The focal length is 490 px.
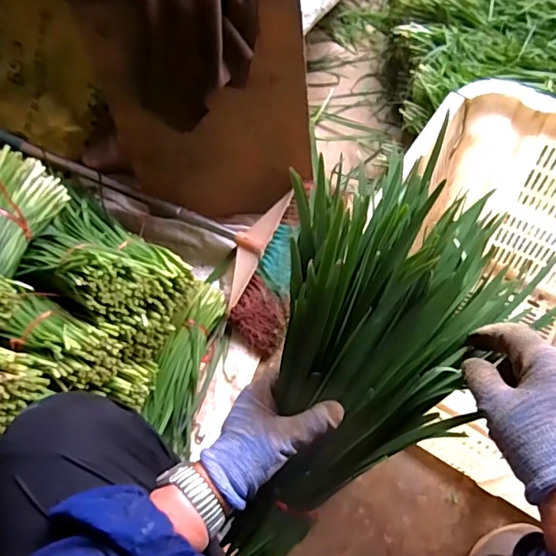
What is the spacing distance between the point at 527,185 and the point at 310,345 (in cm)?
59.1

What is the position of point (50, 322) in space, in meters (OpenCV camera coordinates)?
(-0.307, 0.065, 0.693)

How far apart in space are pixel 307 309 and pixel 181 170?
2.405 ft

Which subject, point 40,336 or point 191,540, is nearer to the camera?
point 191,540

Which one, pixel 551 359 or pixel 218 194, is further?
pixel 218 194

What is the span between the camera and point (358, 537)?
75.9cm

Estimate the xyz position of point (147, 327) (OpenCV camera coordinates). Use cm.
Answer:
(-19.6, 7.8, 75.9)

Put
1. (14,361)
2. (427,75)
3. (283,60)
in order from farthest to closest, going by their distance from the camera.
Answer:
(427,75)
(283,60)
(14,361)

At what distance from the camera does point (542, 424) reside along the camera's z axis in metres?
0.300

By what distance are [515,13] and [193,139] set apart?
77.6 centimetres

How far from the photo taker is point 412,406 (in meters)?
0.410

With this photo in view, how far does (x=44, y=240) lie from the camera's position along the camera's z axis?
2.573ft

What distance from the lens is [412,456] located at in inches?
31.96

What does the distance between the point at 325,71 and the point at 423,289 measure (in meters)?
1.036

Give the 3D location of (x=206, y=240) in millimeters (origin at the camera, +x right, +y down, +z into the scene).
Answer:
(-146, -72, 1055)

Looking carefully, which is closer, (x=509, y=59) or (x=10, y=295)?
(x=10, y=295)

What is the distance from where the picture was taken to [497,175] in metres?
0.802

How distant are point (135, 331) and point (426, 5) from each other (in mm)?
942

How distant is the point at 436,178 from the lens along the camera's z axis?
793 millimetres

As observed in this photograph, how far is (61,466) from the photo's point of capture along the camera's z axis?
0.413m

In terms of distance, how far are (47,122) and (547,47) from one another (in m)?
1.072

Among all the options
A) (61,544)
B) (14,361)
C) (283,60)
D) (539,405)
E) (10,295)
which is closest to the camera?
(539,405)

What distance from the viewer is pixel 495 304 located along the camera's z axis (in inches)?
15.99
